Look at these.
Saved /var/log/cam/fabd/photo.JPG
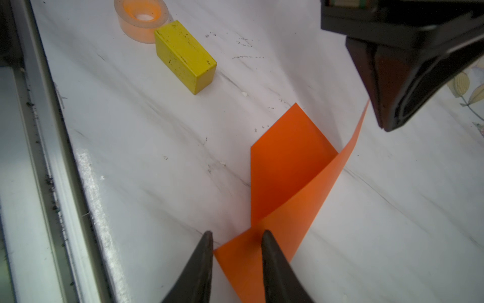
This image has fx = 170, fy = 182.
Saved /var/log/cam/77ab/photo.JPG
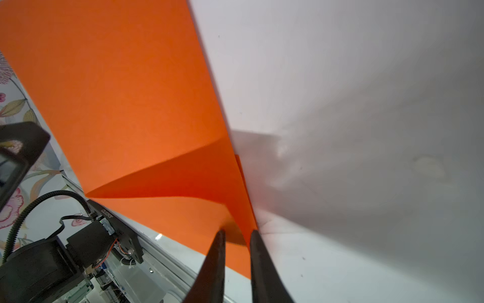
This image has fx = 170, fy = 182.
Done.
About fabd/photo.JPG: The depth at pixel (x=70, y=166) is 0.135 m.
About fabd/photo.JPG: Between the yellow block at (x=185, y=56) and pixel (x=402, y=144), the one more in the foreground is the yellow block at (x=185, y=56).
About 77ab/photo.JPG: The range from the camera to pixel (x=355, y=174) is 0.073 m.
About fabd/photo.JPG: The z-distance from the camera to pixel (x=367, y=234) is 0.204 m.
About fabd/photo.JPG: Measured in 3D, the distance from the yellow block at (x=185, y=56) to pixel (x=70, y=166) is 0.130 m.
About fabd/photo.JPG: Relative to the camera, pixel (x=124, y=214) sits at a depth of 0.136 m.
